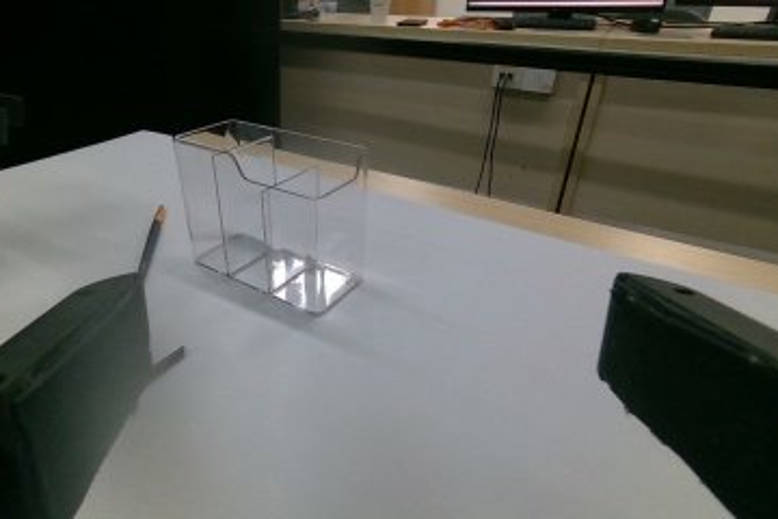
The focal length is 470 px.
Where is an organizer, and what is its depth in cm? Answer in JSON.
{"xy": [271, 210], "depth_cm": 29.2}
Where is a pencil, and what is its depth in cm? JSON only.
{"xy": [152, 243], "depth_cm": 39.4}
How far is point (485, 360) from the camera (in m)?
0.278
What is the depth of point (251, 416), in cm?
24.2
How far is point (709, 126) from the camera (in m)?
1.207
